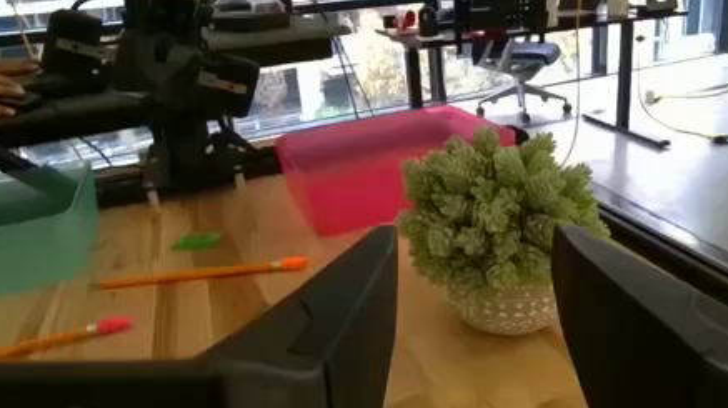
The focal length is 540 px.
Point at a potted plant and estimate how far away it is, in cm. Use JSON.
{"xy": [492, 194], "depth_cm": 35.7}
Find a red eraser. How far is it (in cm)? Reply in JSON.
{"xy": [114, 325], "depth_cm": 43.2}
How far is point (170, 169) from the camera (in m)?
0.704
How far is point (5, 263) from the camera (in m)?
0.492
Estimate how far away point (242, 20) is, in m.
1.131
